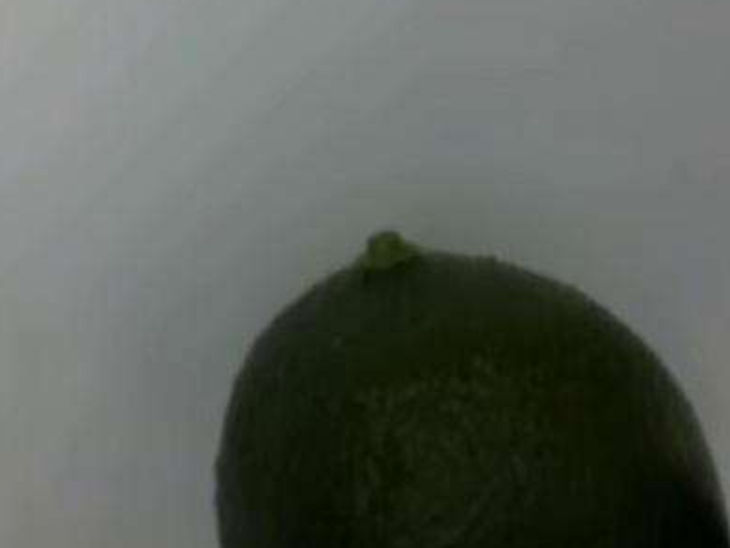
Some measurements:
the lime at (467, 457) observed depth = 10 cm
the surface at (706, 247) distance from lens = 18 cm
the surface at (502, 227) camera distance = 17 cm
est. distance the lime at (467, 457) to the surface at (725, 175) = 9 cm
depth at the surface at (725, 175) = 17 cm
measured depth of the surface at (32, 444) = 17 cm
